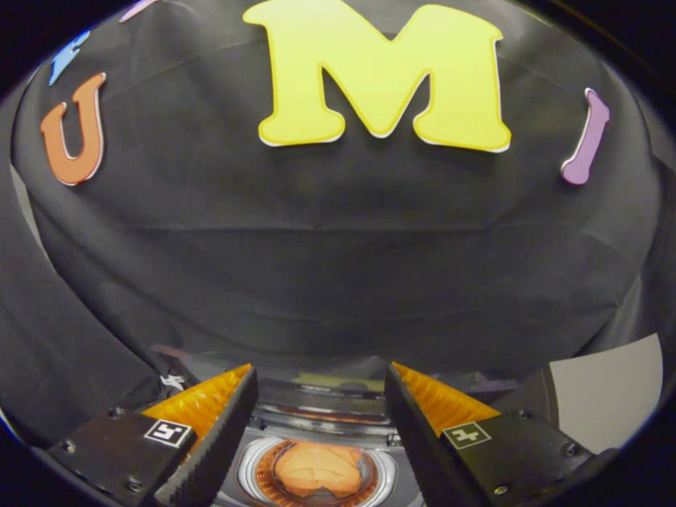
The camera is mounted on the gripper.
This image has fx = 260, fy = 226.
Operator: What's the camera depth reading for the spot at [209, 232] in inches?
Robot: Approx. 18.3 inches.
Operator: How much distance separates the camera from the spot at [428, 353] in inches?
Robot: Approx. 33.4 inches.
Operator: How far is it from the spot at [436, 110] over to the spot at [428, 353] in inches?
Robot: Approx. 34.9 inches.
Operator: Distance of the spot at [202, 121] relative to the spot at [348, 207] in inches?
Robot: Approx. 11.2 inches.
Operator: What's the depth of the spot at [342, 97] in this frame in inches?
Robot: Approx. 10.7 inches.
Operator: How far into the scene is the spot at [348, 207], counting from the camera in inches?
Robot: Approx. 16.3 inches.
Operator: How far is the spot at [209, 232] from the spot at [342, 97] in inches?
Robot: Approx. 14.7 inches.
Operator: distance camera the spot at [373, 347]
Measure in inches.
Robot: Approx. 32.7 inches.
